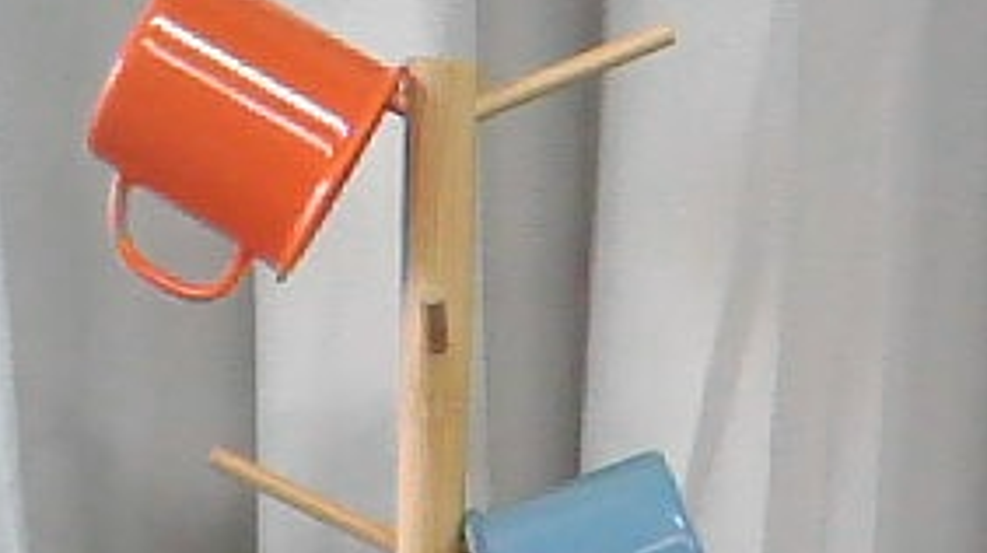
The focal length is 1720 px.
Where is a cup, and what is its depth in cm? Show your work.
Position in the image: (236, 110)
Edge pixels: (106, 84), (331, 205)
Size in pixels = sqrt((331 - 106)**2 + (205 - 84)**2) = 255 px
Real size ~ 6.9 cm
Distance = focal length * real size / size in pixels = 1720 * 6.9 / 255 = 46.5 cm
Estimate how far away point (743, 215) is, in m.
0.66
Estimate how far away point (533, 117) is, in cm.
68.9
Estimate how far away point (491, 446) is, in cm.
72.2
